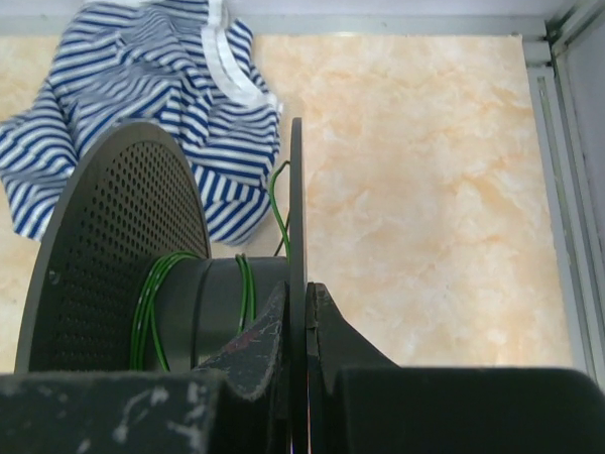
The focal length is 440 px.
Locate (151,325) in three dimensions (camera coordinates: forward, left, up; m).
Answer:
(0.163, 0.056, -0.036)

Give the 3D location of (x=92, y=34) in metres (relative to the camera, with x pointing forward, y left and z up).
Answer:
(0.385, 0.183, 0.168)

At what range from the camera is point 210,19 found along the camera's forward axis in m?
0.41

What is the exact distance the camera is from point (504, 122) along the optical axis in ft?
1.35

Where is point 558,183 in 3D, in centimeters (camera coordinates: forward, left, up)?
(42.1, -25.3, 4.4)

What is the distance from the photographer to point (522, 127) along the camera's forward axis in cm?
41.2

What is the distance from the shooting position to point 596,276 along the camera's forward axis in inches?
16.81

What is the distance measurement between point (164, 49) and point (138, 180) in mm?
245

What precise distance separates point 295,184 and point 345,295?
24.4 cm

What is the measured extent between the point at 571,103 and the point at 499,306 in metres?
0.24

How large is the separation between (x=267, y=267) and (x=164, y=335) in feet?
0.15

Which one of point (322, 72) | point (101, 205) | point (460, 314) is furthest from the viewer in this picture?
point (322, 72)

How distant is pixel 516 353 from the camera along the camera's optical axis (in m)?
0.37

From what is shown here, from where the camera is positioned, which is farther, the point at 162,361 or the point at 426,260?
the point at 426,260

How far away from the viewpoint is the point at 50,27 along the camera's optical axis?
0.43 meters

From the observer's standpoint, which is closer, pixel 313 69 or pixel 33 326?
pixel 33 326

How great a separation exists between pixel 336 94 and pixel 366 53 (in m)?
0.05

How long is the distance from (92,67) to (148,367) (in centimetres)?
31.8

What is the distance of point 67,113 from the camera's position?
0.36m

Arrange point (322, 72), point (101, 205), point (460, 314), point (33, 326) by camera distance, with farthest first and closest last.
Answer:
point (322, 72), point (460, 314), point (101, 205), point (33, 326)

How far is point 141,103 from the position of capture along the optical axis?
0.35 metres

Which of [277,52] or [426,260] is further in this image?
[277,52]

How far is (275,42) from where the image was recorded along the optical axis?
16.46 inches
